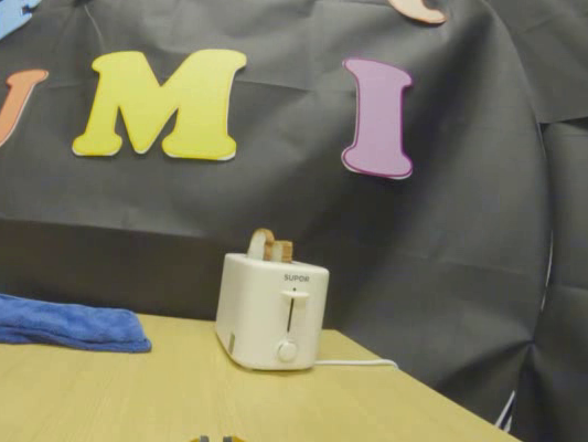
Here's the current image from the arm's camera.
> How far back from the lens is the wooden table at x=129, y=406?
The camera is 28.1 cm from the wooden table at x=129, y=406.
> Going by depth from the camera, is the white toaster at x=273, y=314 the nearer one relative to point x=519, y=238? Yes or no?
Yes
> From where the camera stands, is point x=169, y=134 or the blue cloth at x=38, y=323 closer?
Going with the blue cloth at x=38, y=323.
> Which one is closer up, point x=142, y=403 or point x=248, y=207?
point x=142, y=403
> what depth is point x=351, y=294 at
73.1 cm or so.
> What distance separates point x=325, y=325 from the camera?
It's about 72.4 cm away.
